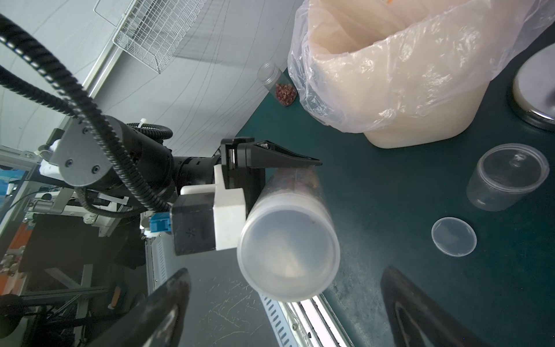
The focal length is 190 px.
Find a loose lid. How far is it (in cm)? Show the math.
Position in the image: (453, 237)
Edge pixels: (443, 252), (464, 221)
Size in the image = sqrt((464 - 443)^2 + (252 - 221)^2) = 37 px
Physical size ≈ 5.8 cm
Distance from the camera = focal length * physical size / size in the image = 190 * 5.8 / 37 = 29.8 cm
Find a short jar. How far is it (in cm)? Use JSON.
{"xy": [278, 84], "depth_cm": 57.9}
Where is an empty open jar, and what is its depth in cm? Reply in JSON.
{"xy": [507, 177], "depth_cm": 23.6}
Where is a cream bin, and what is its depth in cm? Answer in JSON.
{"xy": [420, 90], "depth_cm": 20.1}
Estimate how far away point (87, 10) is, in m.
0.424
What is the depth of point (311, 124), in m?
0.561
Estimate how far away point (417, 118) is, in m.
0.282
